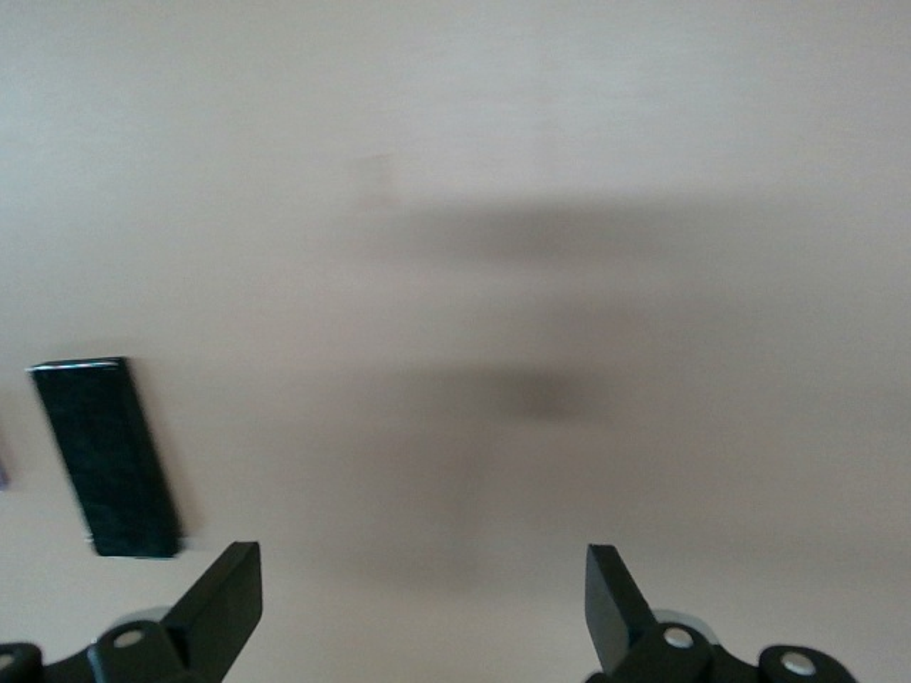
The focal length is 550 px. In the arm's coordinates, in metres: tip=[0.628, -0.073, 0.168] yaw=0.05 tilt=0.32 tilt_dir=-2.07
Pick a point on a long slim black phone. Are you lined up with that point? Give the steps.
Long slim black phone: at (107, 456)
Where the gripper would land: (492, 347)
Gap right in the picture ≈ -0.273 m
Gap up in the picture ≈ -0.087 m
Picture right, in the arm's axes = (cos(yaw), sin(yaw)) = (cos(0.05), sin(0.05)) = (0.999, 0.050)
Picture up, in the arm's axes = (-sin(yaw), cos(yaw)) = (-0.050, 0.999)
Move = gap right × picture right + gap up × picture up = -0.273 × (0.999, 0.050) + (-0.087) × (-0.050, 0.999) = (-0.268, -0.101) m
Target = tip + move = (0.628, -0.073) + (-0.268, -0.101) = (0.360, -0.174) m
Length of the move = √((-0.268)² + (-0.101)²) = 0.286 m
Lined up (within 0.02 m)? 0.286 ≥ 0.02, so no
